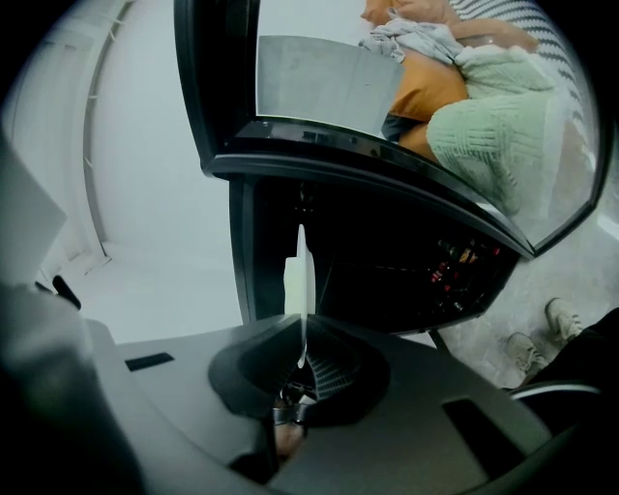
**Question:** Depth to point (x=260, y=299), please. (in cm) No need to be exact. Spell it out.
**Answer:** twenty-eight centimetres

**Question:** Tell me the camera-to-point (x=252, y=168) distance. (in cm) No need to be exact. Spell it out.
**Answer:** ten centimetres

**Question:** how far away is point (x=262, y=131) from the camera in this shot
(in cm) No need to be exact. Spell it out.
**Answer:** nine centimetres

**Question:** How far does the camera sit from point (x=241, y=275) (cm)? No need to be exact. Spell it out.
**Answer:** twenty-three centimetres

